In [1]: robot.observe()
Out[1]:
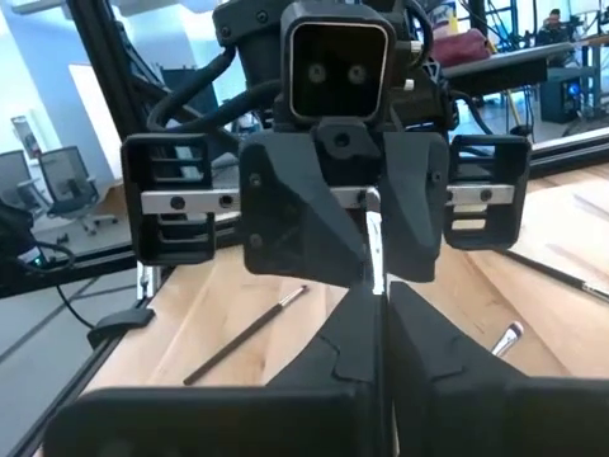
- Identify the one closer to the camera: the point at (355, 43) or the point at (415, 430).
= point at (415, 430)
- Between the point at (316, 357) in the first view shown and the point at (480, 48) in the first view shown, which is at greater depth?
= point at (480, 48) in the first view shown
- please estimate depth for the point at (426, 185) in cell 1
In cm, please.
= 16
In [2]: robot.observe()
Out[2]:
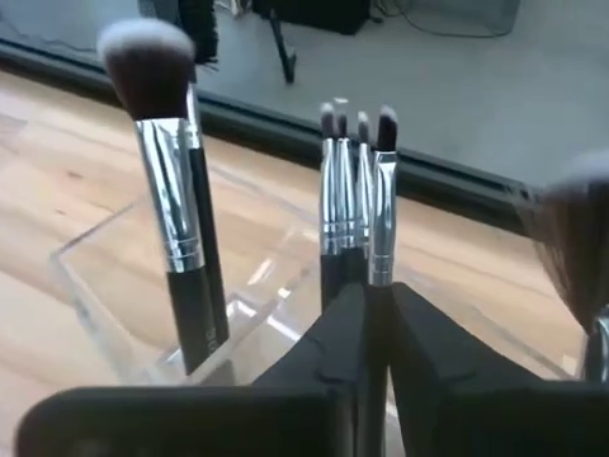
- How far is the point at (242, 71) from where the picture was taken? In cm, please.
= 196
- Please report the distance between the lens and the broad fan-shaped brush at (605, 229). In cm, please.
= 8
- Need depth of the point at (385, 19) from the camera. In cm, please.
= 230
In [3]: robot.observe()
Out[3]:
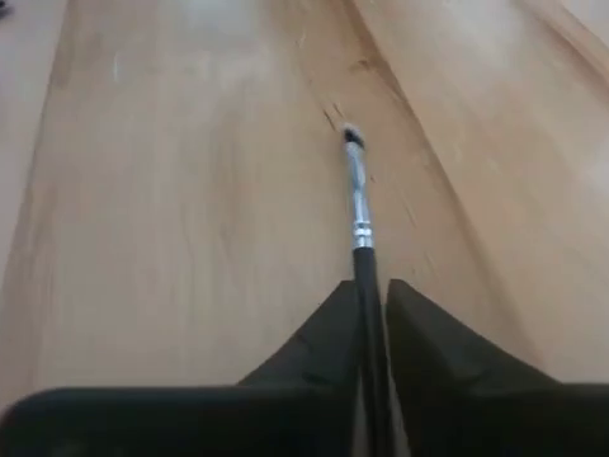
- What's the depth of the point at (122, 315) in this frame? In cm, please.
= 7
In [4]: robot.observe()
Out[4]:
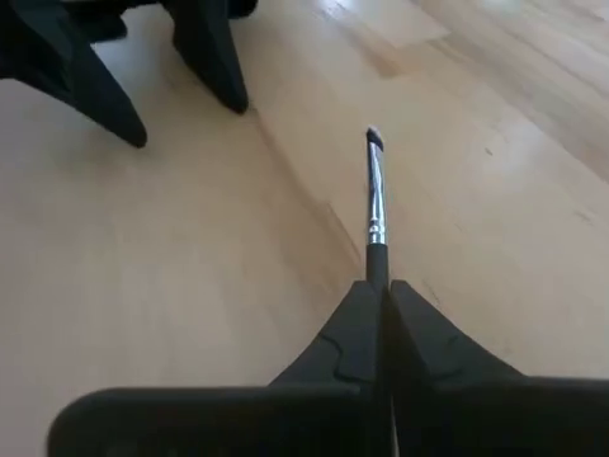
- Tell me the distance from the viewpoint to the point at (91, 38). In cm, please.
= 22
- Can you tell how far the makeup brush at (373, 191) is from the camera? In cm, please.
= 16
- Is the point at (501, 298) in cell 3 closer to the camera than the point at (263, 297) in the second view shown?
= Yes
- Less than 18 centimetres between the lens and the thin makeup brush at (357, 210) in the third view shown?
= Yes
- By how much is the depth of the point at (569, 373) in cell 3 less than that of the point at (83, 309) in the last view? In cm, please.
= 8
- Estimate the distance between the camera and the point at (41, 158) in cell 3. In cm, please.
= 9
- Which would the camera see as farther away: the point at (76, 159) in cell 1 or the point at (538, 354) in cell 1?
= point at (76, 159) in cell 1
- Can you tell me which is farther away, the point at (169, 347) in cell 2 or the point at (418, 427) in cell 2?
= point at (169, 347) in cell 2
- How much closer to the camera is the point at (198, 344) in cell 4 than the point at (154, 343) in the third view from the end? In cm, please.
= 6
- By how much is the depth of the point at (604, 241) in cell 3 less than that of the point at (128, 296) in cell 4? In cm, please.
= 7
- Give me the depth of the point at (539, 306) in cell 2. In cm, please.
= 19
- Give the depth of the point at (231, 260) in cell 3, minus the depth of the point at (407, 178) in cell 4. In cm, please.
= -9
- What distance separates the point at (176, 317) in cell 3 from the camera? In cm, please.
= 7
